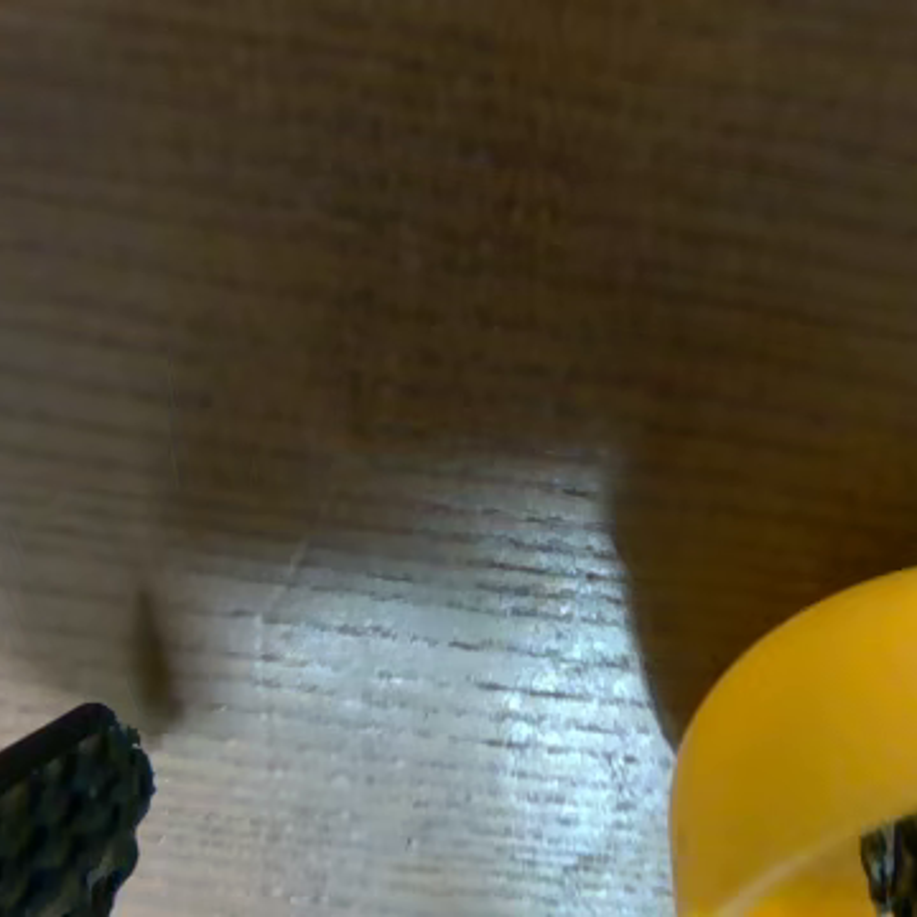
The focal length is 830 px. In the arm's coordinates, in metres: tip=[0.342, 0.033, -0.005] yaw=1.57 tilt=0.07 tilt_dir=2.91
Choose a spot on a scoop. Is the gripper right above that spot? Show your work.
Scoop: at (900, 689)
Where the gripper would land: (492, 720)
Offset right in the picture ≈ 0.034 m
Offset up in the picture ≈ 0.025 m
Picture right, in the arm's axes = (cos(yaw), sin(yaw)) = (cos(1.57), sin(1.57)) = (0.001, 1.000)
Picture up, in the arm's axes = (-sin(yaw), cos(yaw)) = (-1.000, 0.001)
Move = offset right · picture right + offset up · picture up = 0.034 · (0.001, 1.000) + 0.025 · (-1.000, 0.001) = (-0.025, 0.034) m
Goal = tip + move = (0.342, 0.033) + (-0.025, 0.034) = (0.317, 0.067) m
Length of the move = √((-0.025)² + 0.034²) = 0.042 m
Lined up (within 0.02 m)? 0.042 ≥ 0.02, so no
